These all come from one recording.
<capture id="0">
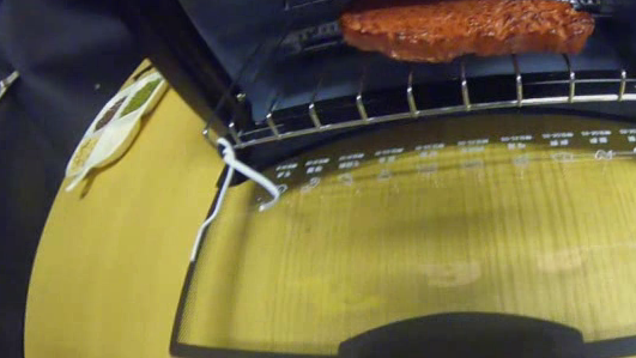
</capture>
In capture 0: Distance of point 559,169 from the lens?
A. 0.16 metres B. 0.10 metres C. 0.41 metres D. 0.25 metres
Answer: A
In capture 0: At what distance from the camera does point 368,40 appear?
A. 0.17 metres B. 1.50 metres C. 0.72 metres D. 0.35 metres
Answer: A
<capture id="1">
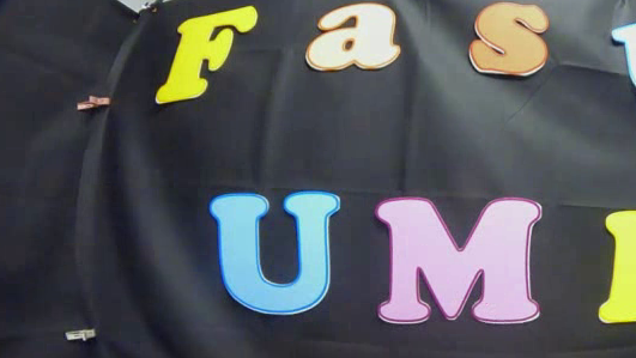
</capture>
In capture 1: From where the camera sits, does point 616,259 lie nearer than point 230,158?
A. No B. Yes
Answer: B
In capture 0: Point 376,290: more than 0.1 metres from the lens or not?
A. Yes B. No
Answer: A
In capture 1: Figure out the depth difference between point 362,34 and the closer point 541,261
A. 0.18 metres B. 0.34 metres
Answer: A
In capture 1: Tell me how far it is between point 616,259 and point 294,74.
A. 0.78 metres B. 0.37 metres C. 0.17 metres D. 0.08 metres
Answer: A
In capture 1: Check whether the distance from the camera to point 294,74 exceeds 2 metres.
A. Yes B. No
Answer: B
